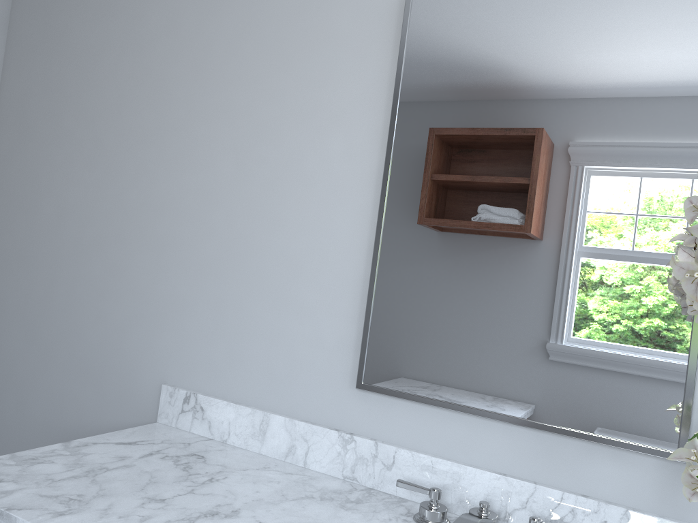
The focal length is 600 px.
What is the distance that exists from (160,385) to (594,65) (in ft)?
4.61

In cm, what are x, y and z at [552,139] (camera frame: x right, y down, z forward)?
(43, -26, 128)

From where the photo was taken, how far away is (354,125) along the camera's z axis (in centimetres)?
153

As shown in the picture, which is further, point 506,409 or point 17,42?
point 17,42

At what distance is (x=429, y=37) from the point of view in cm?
143

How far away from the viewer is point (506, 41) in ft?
4.41

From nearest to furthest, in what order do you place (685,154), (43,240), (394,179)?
1. (685,154)
2. (394,179)
3. (43,240)

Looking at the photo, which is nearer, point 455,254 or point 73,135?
point 455,254

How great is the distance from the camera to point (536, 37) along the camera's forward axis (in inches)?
51.7

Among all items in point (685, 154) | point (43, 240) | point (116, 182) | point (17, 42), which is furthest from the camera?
point (17, 42)

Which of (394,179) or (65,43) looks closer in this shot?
(394,179)

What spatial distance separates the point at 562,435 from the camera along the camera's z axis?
1.22 metres

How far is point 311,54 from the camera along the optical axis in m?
1.61

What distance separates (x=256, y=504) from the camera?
1237 millimetres

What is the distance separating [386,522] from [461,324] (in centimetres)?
44

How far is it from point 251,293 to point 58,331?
78 centimetres

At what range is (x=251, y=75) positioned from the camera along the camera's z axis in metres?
1.70

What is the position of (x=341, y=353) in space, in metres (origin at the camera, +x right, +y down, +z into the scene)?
(-0.02, 0.23, 1.50)

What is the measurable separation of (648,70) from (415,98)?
19.5 inches

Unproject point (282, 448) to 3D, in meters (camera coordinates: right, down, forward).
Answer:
(-0.17, 0.47, 1.53)

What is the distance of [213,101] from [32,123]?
0.81 meters

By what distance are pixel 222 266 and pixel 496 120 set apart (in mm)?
833

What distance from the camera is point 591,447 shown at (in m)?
1.22
